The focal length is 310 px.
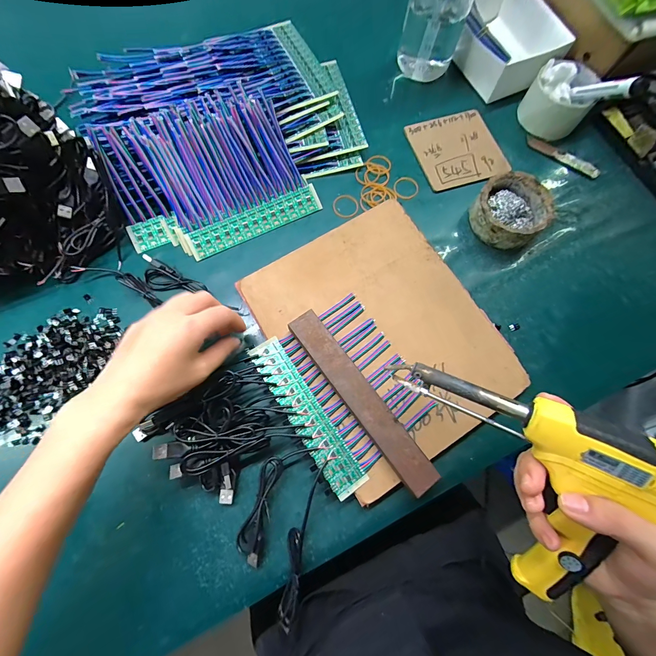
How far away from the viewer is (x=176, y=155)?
35.7 centimetres

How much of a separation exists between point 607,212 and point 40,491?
64.1cm

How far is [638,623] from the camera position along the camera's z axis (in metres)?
0.218

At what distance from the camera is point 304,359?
323 millimetres

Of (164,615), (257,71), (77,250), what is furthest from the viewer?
(257,71)

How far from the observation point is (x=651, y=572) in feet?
0.622

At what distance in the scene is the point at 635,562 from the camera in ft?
0.641

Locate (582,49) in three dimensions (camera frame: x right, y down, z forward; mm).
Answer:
(370, -403, 456)

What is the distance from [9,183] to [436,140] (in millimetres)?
485

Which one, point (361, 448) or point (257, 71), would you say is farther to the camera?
point (257, 71)

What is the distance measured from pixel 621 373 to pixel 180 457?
0.804 m

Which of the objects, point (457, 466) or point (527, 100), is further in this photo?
point (527, 100)

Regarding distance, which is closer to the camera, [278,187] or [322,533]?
[322,533]

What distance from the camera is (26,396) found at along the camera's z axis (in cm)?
32.0

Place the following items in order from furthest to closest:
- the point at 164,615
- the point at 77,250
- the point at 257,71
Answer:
the point at 257,71
the point at 77,250
the point at 164,615

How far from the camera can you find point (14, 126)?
271 mm

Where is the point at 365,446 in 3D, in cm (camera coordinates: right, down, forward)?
(3.5, 11.2, 29.8)

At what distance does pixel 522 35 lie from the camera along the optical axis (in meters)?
0.502

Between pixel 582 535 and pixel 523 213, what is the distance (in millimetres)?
339

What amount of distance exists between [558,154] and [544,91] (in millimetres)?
84

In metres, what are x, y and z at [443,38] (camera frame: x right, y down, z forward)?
(0.169, -0.423, 0.460)

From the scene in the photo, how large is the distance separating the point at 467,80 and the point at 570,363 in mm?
442

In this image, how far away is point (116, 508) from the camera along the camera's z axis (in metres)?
0.297
